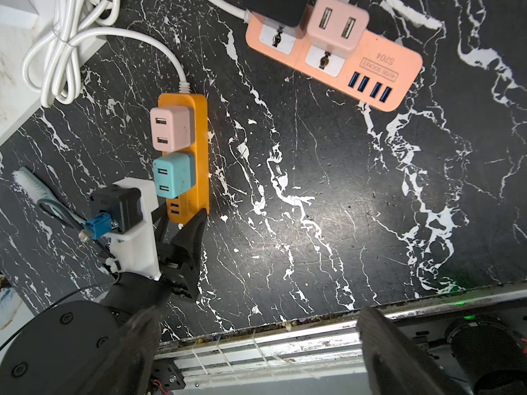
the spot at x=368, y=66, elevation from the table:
30 mm
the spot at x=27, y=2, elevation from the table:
17 mm
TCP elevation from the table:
214 mm
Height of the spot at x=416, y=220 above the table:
0 mm
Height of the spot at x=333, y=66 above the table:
30 mm
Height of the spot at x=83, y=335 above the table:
202 mm
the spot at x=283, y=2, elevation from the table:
79 mm
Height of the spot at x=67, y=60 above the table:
26 mm
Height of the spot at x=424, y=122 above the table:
0 mm
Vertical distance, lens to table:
283 mm
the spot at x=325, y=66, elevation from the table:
30 mm
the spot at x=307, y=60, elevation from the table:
30 mm
